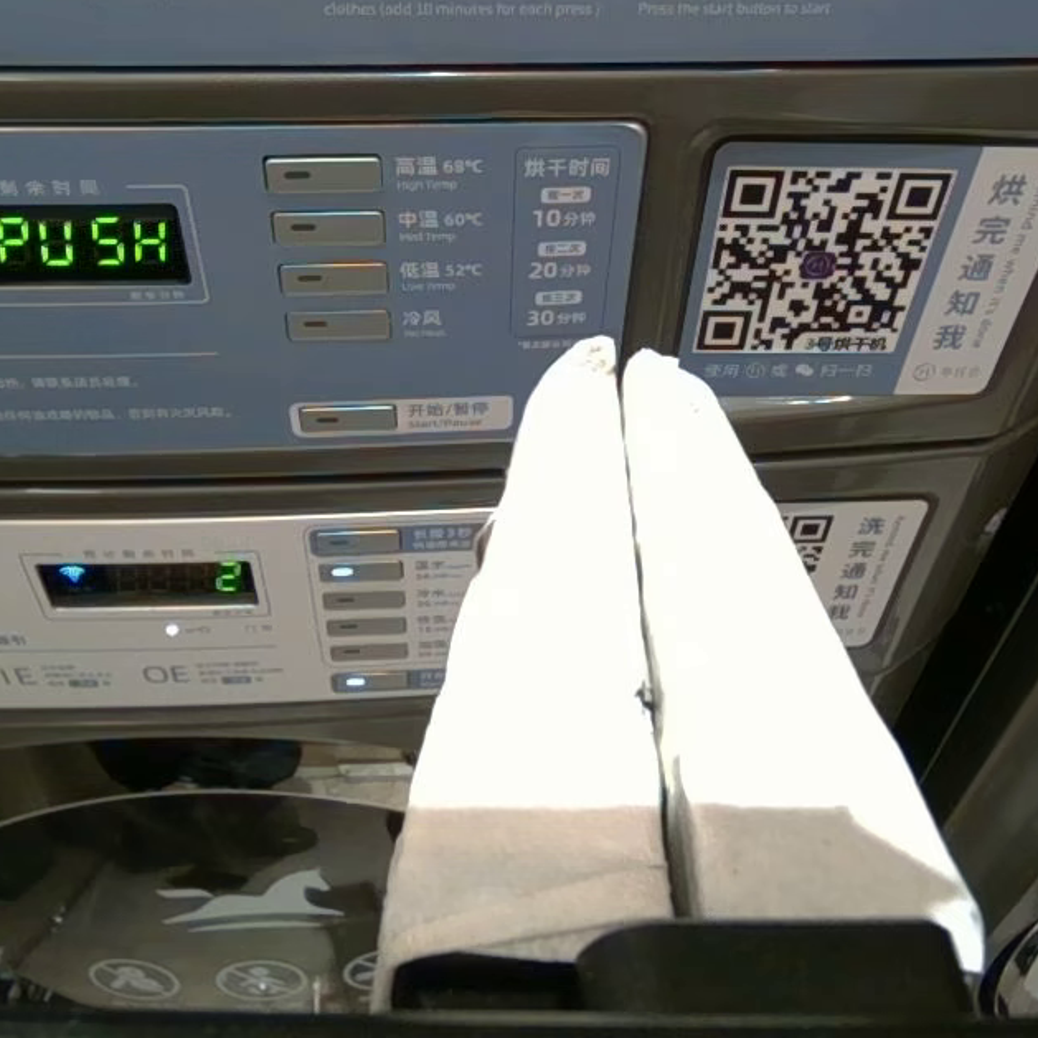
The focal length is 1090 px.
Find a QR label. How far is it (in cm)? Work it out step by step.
Position in the image: (822, 243)
Edges: (709, 258), (926, 261)
Span in the image = sqrt((926 - 709)**2 + (261 - 258)**2) = 217 px
True span ~ 6.2 cm
Distance from the camera = focal length * true span / span in the image = 1090 * 6.2 / 217 = 31.1 cm
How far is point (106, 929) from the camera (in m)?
0.60
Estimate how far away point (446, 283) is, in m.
0.28
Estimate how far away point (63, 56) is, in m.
0.23
